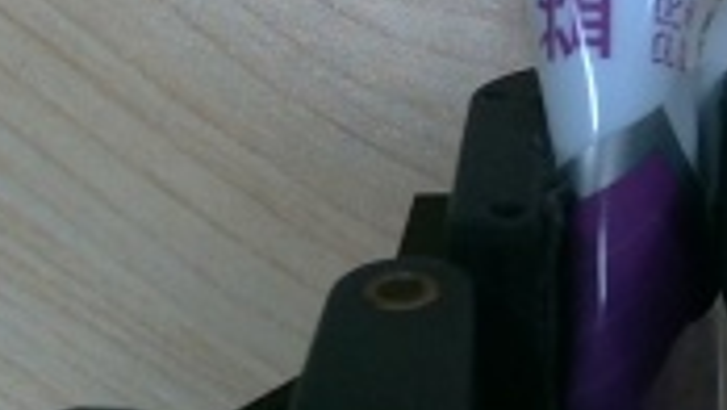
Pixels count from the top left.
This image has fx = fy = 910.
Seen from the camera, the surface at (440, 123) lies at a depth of 115 mm.
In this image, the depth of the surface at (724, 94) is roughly 84 mm.
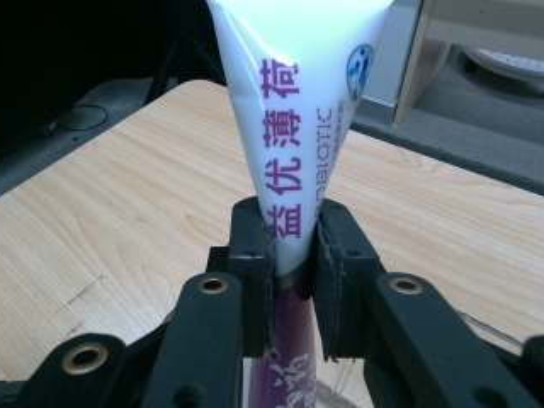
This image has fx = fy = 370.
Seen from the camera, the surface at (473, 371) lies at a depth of 51 mm.
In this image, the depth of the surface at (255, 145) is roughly 79 mm.
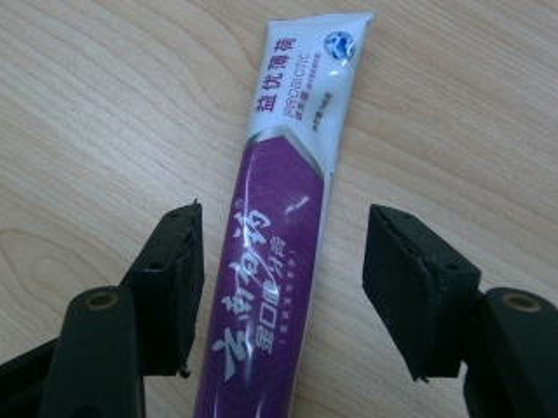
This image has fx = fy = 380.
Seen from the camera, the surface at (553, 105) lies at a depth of 174 mm.
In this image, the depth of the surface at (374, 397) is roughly 141 mm.
